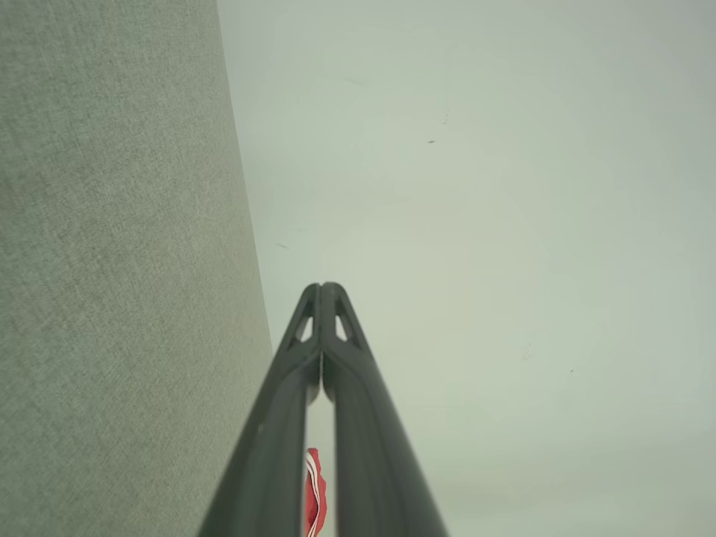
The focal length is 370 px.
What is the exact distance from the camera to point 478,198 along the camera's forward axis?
0.542 metres

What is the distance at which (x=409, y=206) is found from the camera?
1.777 feet

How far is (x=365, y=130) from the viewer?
0.505 m

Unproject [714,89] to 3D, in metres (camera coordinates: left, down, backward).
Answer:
(-0.463, -0.233, -0.502)

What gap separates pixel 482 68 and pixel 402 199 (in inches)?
7.42

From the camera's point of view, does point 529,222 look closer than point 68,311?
No

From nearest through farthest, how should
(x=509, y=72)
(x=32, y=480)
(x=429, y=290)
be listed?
1. (x=32, y=480)
2. (x=509, y=72)
3. (x=429, y=290)

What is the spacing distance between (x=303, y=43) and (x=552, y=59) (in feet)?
1.025

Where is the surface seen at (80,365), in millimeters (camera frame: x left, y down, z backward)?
(147, 52, -173)

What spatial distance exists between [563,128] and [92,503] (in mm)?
624

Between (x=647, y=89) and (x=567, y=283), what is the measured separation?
0.280 m

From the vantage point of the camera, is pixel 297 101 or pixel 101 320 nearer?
pixel 101 320

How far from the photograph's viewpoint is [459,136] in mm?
512

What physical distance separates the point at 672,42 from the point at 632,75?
60 millimetres

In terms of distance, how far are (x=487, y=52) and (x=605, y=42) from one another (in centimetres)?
14.7

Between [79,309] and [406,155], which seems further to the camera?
[406,155]

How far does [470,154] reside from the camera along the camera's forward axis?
520mm

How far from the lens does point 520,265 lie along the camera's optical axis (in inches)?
23.28

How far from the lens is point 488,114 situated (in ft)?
1.649

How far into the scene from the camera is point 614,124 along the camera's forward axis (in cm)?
51.5

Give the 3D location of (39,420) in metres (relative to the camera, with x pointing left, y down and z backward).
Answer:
(0.149, 0.071, -0.148)

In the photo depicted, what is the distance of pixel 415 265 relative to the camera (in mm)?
578

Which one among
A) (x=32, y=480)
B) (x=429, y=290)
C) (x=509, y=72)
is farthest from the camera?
(x=429, y=290)
